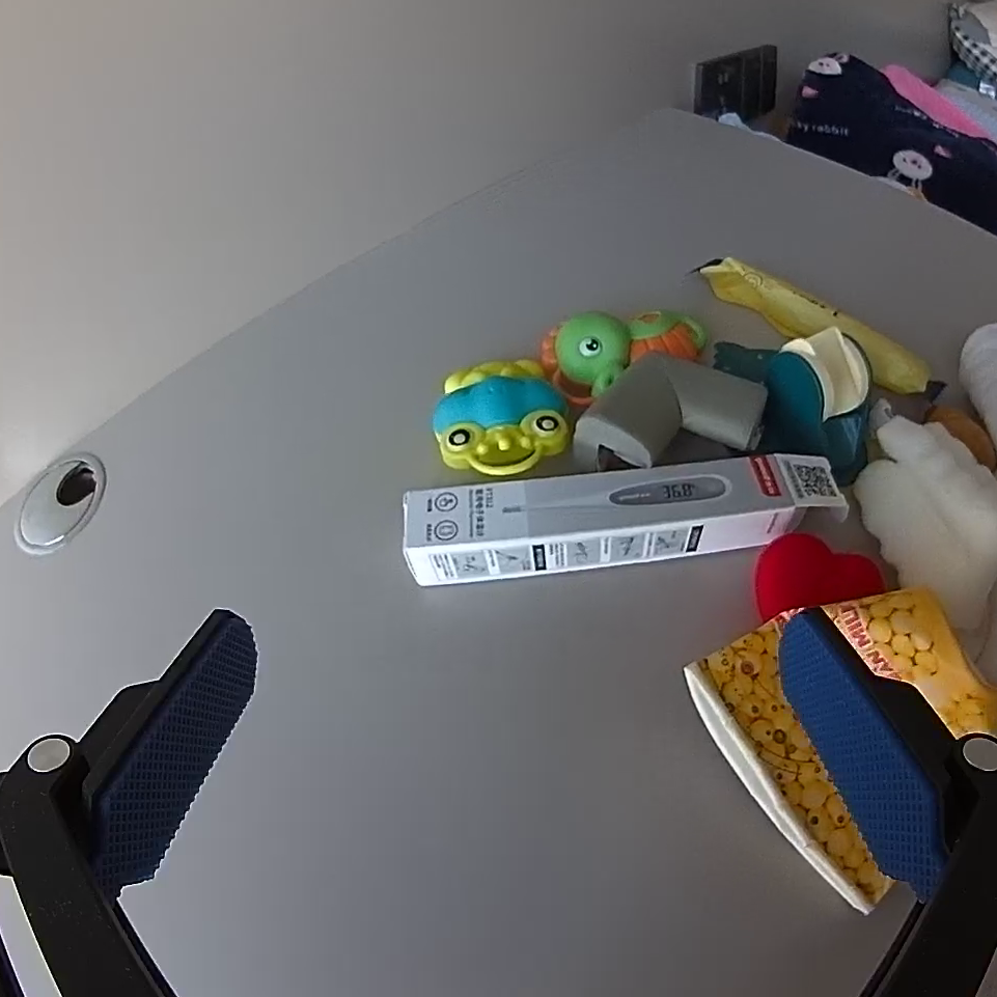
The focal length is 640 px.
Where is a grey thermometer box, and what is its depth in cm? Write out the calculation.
Position in the image: (549, 525)
Edge pixels: (619, 471), (629, 563)
Size in pixels = √((629 − 619)² + (563 − 471)²) = 93 px
Real size ≈ 3.4 cm
Distance = focal length × real size ÷ size in pixels = 640 × 3.4 ÷ 93 = 23.4 cm
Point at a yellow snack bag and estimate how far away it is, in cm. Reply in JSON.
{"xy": [739, 698], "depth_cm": 17.5}
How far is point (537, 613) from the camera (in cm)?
22.8
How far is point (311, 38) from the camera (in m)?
0.285
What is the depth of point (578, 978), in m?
0.143
